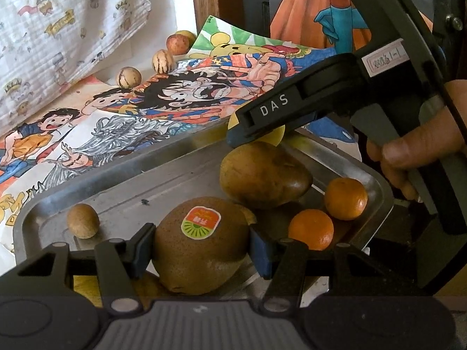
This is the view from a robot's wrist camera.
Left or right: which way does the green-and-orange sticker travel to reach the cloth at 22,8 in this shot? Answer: left
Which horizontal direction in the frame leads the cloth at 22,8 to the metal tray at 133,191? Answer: right
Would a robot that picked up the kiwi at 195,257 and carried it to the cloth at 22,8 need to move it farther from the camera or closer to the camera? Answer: farther
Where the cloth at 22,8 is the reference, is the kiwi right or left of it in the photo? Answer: right
